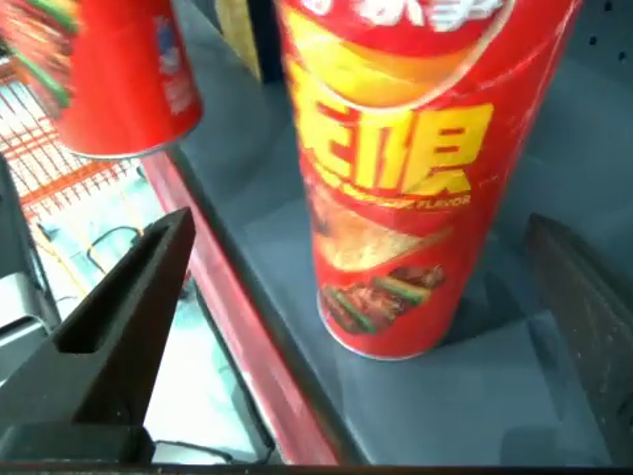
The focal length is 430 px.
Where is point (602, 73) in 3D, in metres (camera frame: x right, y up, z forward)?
(0.205, 0.118, 0.300)

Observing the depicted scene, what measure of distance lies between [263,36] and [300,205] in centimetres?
12.6

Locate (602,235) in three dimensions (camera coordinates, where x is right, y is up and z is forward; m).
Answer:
(0.159, 0.001, 0.234)

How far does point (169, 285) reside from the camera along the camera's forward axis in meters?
0.10

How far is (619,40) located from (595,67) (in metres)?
0.02

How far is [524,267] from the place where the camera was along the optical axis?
22.5 cm

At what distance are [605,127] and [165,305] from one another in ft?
1.01

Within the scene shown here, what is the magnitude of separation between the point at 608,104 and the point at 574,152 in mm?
60

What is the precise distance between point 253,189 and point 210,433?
0.91m

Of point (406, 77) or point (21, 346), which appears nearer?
point (406, 77)

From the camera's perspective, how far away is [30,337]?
0.35 m

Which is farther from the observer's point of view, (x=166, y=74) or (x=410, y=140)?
(x=166, y=74)

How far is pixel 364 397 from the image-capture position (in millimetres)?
191

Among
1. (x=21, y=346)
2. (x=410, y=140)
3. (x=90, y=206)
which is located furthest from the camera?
(x=90, y=206)

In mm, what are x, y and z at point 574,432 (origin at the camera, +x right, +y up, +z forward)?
(108, -82, 177)

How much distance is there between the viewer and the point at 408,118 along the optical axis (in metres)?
0.09

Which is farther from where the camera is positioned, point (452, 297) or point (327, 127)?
point (452, 297)

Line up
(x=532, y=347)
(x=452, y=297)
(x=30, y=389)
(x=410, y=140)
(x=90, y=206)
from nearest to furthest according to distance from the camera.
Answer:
(x=30, y=389) < (x=410, y=140) < (x=452, y=297) < (x=532, y=347) < (x=90, y=206)

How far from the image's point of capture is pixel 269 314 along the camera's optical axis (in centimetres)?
22.6

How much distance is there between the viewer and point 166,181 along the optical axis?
0.986 feet

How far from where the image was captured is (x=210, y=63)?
0.37 metres

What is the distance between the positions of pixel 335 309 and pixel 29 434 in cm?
12.4

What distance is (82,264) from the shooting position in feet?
4.41
